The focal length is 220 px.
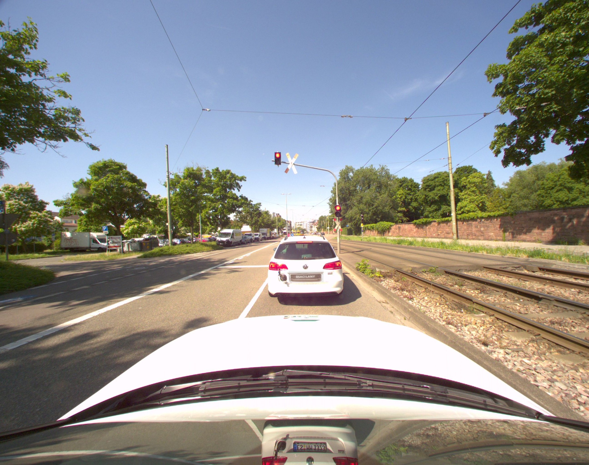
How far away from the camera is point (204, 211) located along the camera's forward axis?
30415mm

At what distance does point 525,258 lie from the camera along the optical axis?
27.9 ft

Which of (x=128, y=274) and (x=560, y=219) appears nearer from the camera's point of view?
(x=128, y=274)

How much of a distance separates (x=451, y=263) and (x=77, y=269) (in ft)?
63.7

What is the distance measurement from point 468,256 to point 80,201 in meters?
30.4

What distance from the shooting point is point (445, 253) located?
451 inches

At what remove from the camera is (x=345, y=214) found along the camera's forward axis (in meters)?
54.4

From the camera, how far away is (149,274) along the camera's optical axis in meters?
9.24

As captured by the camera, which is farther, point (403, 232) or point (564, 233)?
point (403, 232)

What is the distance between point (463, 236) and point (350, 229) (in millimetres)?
46004

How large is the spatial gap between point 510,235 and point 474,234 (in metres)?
3.26

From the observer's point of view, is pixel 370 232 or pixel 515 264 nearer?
pixel 515 264

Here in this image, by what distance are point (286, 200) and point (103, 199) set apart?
32.7m

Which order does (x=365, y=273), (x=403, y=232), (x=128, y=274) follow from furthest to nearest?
(x=403, y=232)
(x=128, y=274)
(x=365, y=273)

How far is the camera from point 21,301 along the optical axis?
5.92 meters

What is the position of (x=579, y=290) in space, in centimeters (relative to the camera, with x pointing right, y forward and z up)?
(635, 498, -133)

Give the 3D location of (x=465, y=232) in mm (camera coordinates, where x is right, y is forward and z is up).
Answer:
(14869, 19637, -77)

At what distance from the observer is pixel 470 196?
6869cm

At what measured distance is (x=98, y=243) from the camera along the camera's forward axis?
34144mm

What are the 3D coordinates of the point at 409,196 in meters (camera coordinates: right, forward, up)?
(38.40, 76.52, 11.86)

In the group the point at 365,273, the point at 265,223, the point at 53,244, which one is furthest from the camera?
the point at 265,223

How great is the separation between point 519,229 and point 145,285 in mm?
21105

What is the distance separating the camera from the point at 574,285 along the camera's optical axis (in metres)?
5.15
